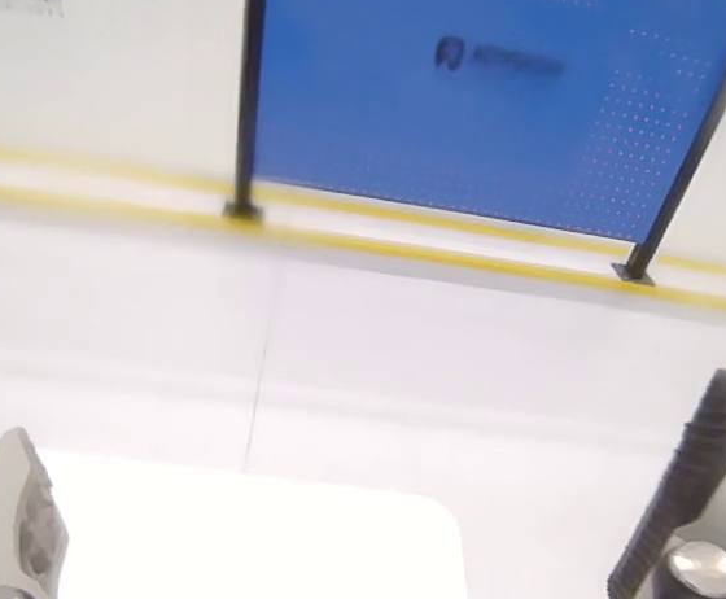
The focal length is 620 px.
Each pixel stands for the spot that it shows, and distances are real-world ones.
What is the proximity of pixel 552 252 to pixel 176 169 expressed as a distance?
1.360 meters

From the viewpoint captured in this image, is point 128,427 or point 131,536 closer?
point 131,536

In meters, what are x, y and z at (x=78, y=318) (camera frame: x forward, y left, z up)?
(1.625, 0.741, -0.052)

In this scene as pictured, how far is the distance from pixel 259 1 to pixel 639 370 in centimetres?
154.2

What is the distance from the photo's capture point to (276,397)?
1.482 metres

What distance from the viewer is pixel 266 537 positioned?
0.429 meters

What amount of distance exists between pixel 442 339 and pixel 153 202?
108.5cm

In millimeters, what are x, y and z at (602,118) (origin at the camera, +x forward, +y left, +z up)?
(2121, -771, 580)

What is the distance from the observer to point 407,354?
169.6 cm

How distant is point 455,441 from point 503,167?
110.5 cm

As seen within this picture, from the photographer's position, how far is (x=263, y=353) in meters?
1.607

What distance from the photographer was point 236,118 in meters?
2.134

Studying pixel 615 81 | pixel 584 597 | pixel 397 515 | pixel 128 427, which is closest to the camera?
pixel 397 515

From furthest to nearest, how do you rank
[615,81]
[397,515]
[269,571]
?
[615,81]
[397,515]
[269,571]

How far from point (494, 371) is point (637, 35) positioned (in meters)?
1.139

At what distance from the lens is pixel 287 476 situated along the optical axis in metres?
1.274

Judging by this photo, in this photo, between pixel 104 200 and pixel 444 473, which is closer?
pixel 444 473

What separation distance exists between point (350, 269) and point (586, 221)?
90.7 centimetres

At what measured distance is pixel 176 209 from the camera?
7.054ft

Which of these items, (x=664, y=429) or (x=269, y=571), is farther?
(x=664, y=429)

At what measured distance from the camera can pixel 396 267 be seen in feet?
6.670

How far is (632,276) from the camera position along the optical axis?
2.320 meters

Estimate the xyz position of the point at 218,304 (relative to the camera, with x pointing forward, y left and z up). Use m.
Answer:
(1.760, 0.408, -0.019)
